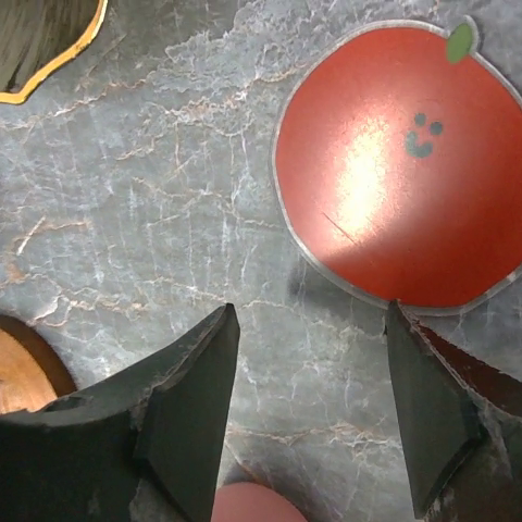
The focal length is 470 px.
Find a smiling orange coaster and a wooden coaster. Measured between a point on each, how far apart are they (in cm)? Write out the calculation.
Smiling orange coaster: at (410, 158), depth ≈ 13.9 cm
Wooden coaster: at (7, 372), depth ≈ 25.2 cm
Difference in the image plane ≈ 21.5 cm
Depth difference = 25.2 − 13.9 = 11.3 cm
Distance = √(difference in the image plane² + depth difference²) = √(21.5² + 11.3²) = 24.3 cm
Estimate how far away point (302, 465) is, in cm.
18.5
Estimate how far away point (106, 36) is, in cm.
17.9
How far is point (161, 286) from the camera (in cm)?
19.7
